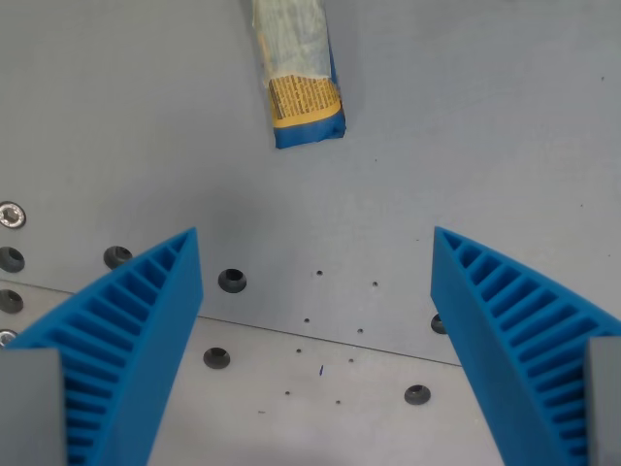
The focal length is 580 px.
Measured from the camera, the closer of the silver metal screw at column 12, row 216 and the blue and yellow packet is the blue and yellow packet.
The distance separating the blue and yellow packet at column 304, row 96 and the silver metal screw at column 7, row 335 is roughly 9.7 in.
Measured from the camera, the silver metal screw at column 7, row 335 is 14.9 in away.
